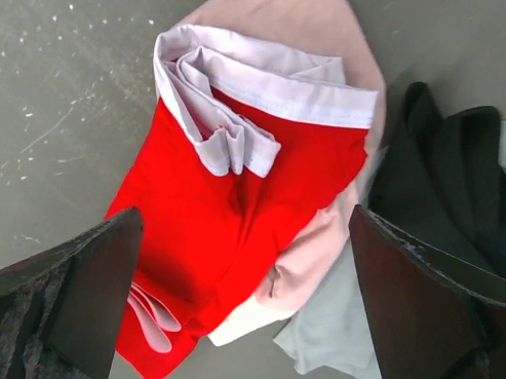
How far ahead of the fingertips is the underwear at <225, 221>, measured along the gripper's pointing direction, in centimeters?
4 centimetres.
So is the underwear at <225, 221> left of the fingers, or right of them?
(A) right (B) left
(B) left
